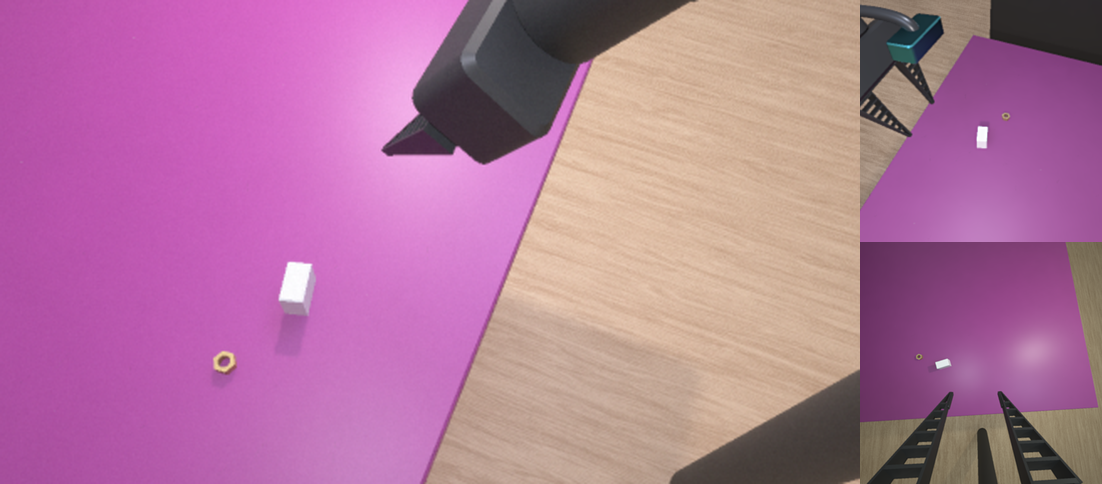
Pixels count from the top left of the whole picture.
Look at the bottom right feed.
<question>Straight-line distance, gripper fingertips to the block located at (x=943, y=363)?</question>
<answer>Roughly 17.6 cm.</answer>
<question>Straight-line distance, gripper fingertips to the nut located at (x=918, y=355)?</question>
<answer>Roughly 25.9 cm.</answer>
